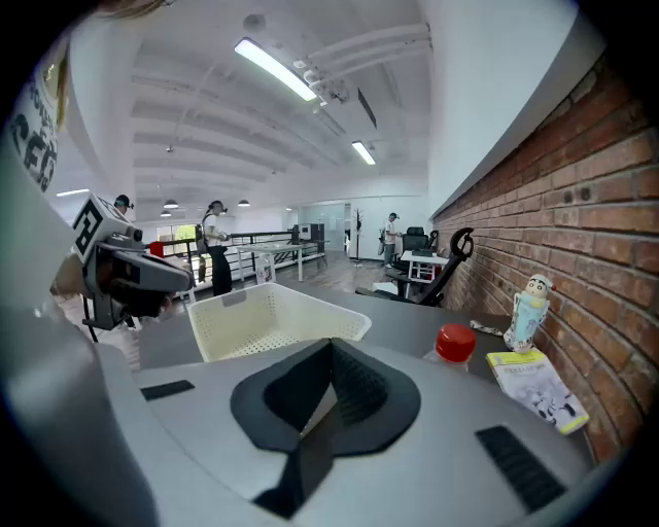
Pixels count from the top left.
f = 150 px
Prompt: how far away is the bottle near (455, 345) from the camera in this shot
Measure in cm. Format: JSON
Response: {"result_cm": 9.2}

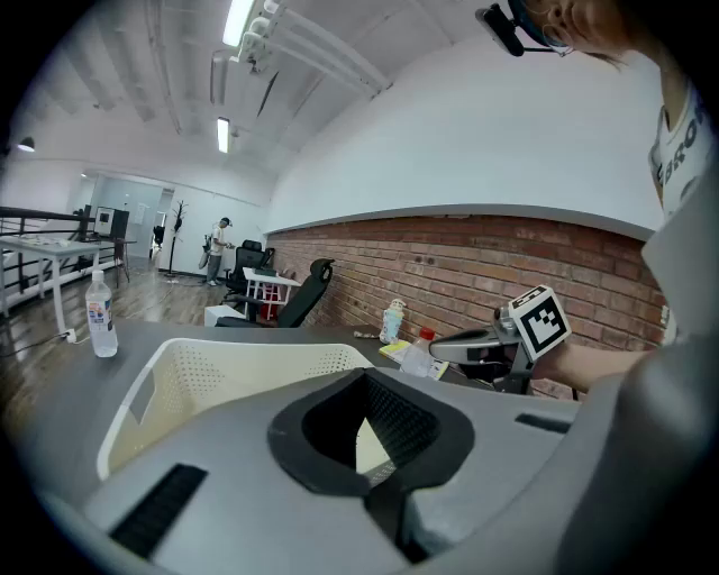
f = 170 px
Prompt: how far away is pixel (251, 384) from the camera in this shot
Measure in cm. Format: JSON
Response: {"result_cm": 27.0}

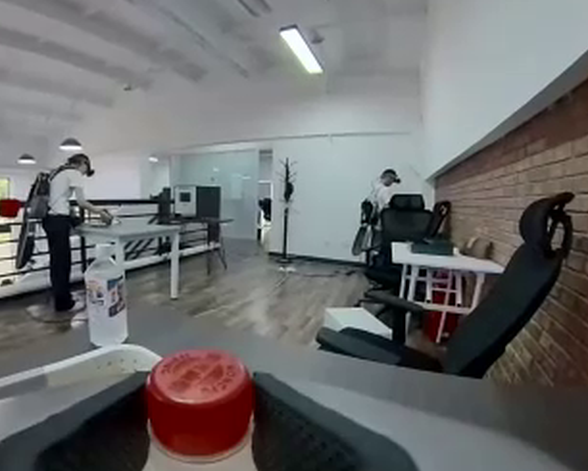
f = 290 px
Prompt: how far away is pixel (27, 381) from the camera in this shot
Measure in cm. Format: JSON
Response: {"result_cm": 15.1}

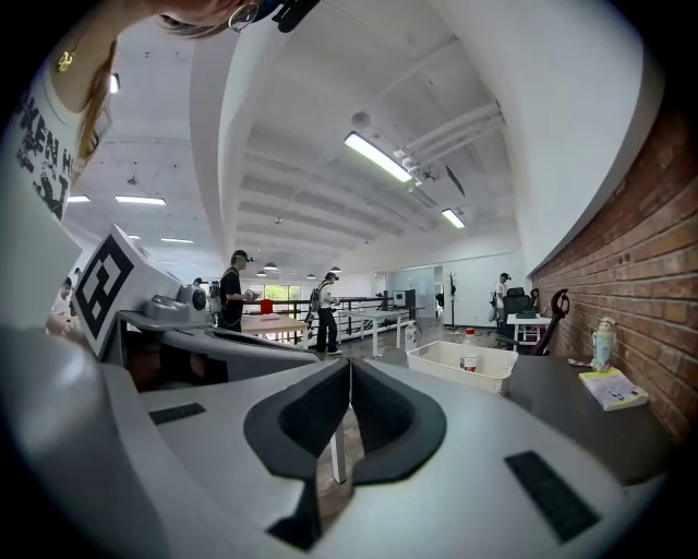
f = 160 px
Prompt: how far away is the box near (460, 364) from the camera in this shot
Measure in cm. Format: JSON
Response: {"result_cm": 52.4}

